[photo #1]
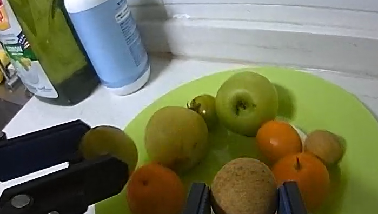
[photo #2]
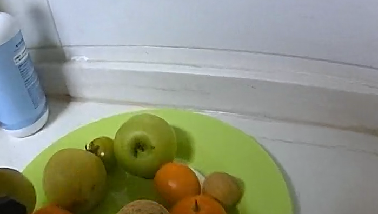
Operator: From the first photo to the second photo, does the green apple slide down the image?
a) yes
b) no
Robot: a
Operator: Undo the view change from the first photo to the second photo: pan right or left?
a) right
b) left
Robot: b
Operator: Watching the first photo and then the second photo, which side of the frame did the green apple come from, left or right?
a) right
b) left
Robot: a
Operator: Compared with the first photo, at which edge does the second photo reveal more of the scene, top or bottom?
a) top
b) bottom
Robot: a
